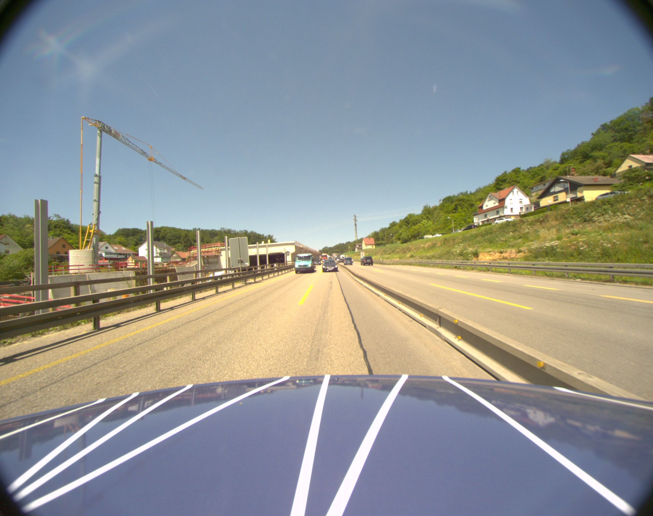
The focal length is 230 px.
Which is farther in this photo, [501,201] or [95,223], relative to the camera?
[501,201]

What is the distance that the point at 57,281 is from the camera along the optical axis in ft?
88.9

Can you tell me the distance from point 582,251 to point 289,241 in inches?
1996

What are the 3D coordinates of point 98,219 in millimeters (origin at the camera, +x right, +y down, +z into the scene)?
(-41795, -7539, 41781)

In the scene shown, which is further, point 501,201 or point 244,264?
point 501,201

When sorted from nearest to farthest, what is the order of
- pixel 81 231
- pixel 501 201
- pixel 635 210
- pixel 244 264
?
1. pixel 244 264
2. pixel 635 210
3. pixel 81 231
4. pixel 501 201

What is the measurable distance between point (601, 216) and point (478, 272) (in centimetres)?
2212

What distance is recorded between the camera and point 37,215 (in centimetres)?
839

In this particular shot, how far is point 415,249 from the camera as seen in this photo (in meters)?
73.9

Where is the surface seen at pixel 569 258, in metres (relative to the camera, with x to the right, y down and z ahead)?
(17.27, -0.13, 16.35)

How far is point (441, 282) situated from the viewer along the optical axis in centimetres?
1393

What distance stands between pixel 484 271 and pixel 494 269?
8.15 feet

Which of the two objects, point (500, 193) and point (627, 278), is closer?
point (627, 278)

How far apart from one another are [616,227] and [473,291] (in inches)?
1102

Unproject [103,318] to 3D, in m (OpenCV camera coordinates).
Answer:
(-5.39, 1.39, 5.50)

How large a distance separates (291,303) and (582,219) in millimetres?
38935

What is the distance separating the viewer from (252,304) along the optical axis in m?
8.85

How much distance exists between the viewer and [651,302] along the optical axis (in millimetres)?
7240

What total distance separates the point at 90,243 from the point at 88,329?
160 feet

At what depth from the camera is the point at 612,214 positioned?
85.8 ft

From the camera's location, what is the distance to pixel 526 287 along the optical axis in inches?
434

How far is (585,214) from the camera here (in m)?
29.2

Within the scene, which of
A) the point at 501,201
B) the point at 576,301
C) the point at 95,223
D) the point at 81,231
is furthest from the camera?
the point at 501,201
